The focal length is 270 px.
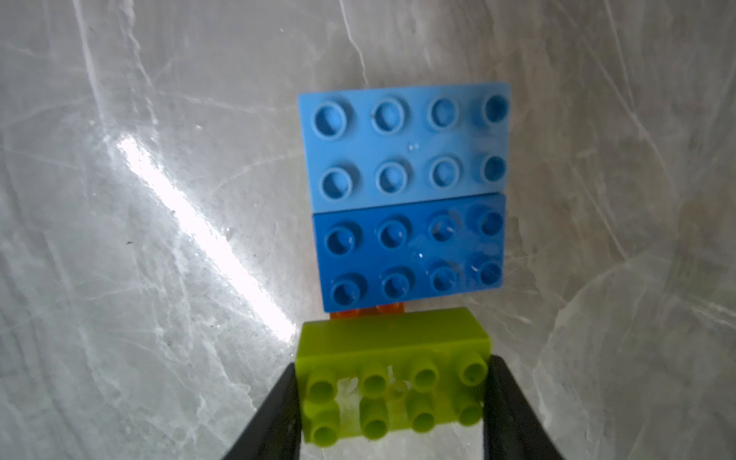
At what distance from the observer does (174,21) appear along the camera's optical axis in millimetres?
98

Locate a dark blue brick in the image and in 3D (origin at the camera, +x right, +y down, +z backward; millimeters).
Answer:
(408, 251), at (13, 6, -87)

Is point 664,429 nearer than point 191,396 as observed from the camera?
No

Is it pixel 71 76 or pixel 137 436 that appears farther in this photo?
pixel 137 436

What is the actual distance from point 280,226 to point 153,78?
2.72 inches

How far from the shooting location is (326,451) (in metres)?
0.153

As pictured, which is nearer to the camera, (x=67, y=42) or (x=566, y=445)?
(x=67, y=42)

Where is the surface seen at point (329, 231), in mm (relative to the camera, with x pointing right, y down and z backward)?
(-11, 0, -81)

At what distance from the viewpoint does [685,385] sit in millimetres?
177

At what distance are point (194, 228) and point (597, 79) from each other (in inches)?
7.48

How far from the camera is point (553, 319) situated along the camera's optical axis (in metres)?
0.151

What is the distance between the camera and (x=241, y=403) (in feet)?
0.457

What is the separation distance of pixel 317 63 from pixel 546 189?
0.119 m

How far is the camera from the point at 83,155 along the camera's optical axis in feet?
0.343

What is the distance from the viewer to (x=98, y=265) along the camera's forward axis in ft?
0.377

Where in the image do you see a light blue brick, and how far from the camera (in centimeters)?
[404,143], 8.0 centimeters

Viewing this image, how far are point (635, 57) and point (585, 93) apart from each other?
27mm

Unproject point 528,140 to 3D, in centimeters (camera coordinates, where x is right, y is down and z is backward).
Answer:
(7.4, -3.9, -12.4)

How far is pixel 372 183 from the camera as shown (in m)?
0.081

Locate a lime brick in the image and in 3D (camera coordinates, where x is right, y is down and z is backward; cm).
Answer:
(392, 339), at (0.8, 3.2, -8.7)
